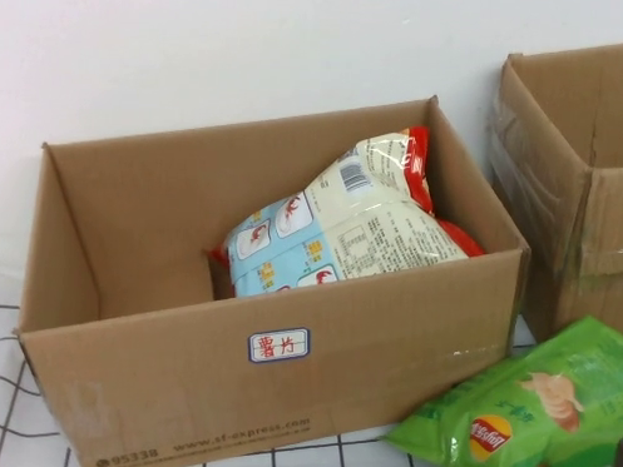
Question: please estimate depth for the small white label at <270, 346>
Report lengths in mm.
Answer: Depth: 477 millimeters.

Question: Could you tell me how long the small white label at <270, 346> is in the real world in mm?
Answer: 37 millimeters.

